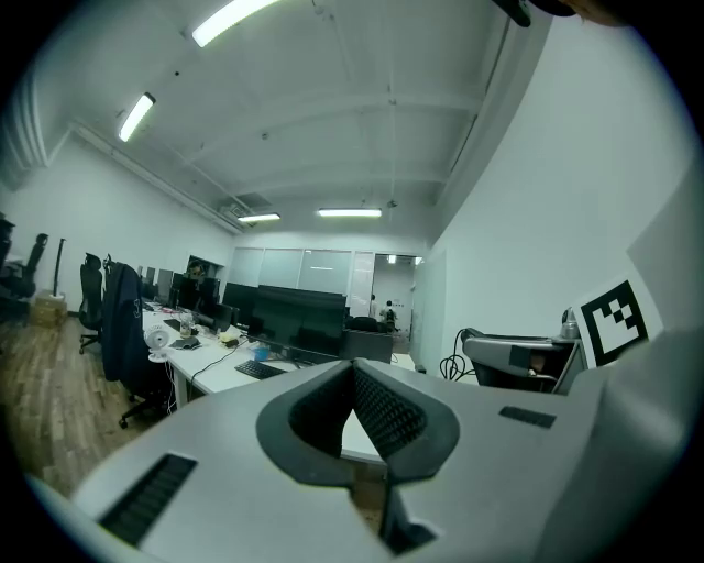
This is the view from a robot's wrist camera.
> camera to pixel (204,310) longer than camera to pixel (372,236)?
No.
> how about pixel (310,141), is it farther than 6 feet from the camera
Yes.
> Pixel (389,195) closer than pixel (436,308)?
No.
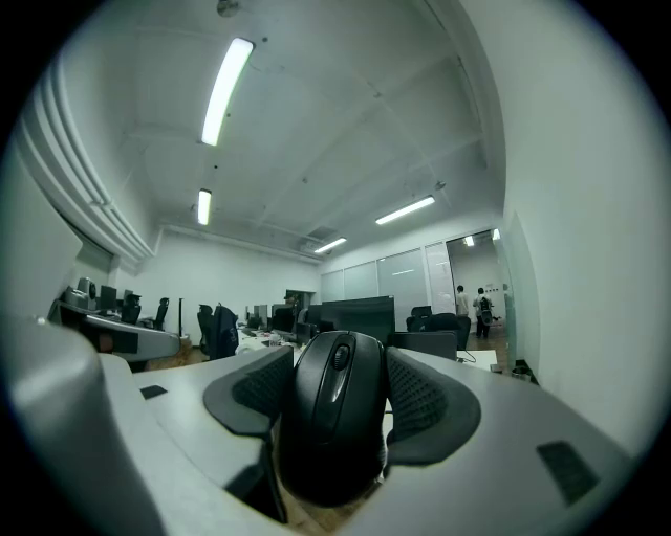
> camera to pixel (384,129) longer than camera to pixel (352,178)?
No.
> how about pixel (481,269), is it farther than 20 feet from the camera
No.
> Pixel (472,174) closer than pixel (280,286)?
Yes.
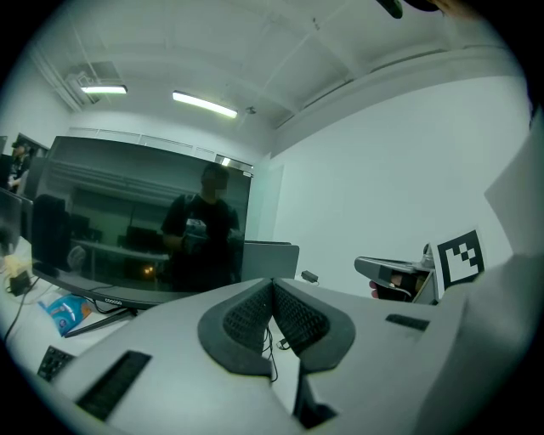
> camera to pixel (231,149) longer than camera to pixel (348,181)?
Yes.
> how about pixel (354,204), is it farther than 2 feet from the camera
Yes.
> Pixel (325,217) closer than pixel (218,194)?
No.
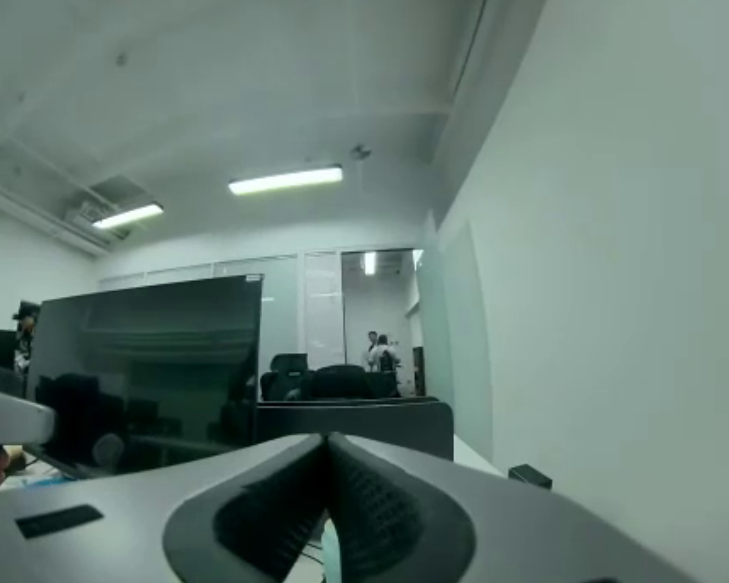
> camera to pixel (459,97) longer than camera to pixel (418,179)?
No.
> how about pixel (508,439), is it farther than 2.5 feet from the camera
Yes.
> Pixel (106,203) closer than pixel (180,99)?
No.
